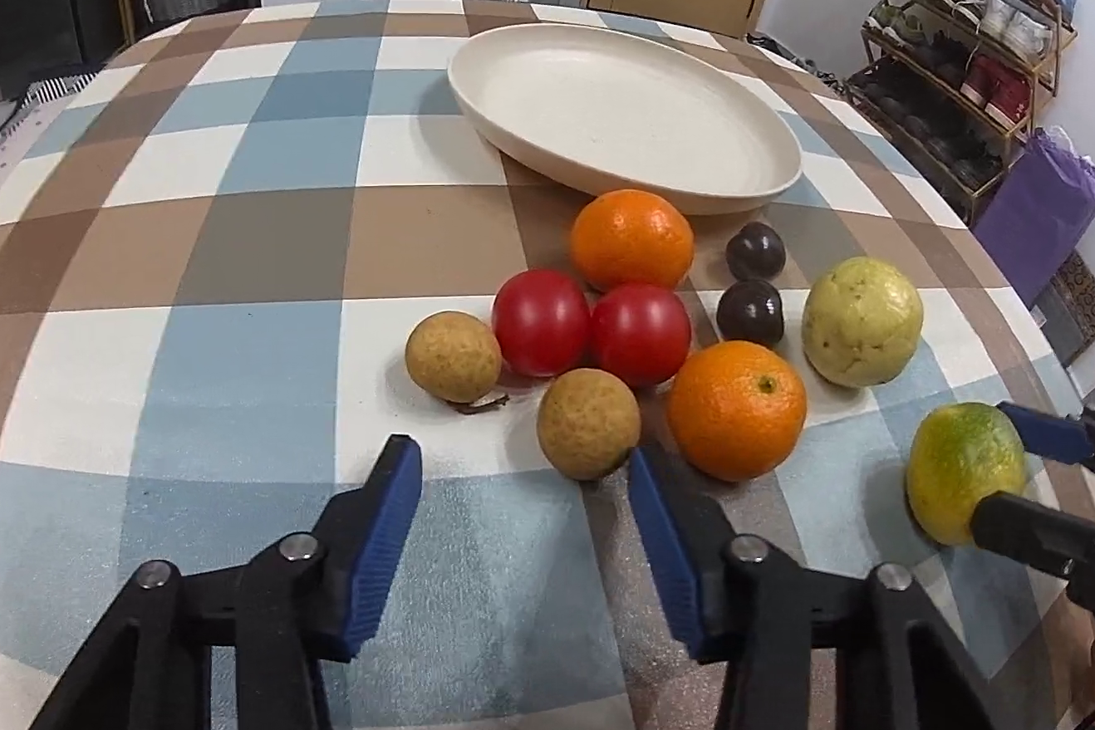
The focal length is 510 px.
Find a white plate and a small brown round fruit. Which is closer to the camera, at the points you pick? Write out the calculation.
White plate: pixel (595, 108), depth ≈ 27.7 cm
Small brown round fruit: pixel (590, 412), depth ≈ 12.2 cm
Comparison: 12.2 < 27.7
Closer to the camera: small brown round fruit
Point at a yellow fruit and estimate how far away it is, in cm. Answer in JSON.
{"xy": [862, 318], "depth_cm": 14.3}
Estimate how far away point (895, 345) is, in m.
0.140
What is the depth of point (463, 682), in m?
0.097
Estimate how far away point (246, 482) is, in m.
0.120
